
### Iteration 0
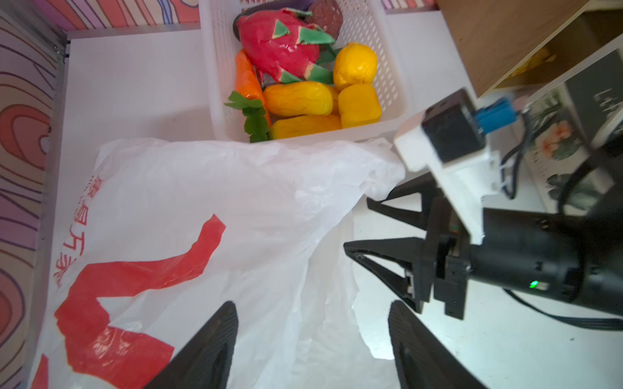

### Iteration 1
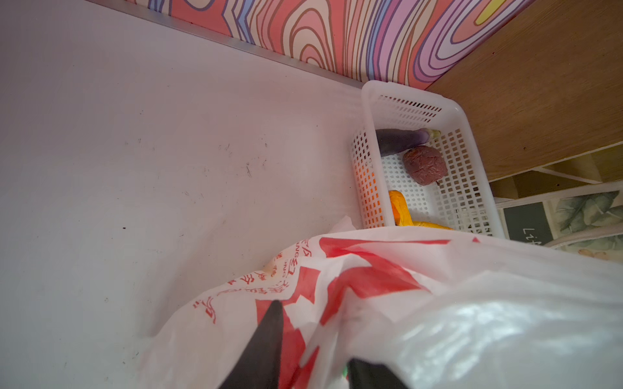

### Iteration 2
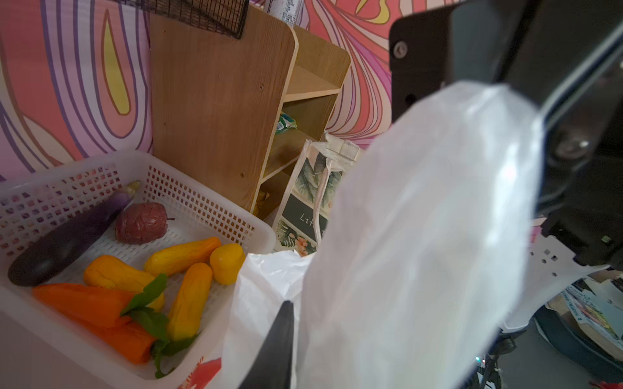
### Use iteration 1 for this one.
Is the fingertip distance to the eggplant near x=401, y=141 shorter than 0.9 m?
Yes

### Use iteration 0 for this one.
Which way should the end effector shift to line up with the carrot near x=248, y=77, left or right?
Left

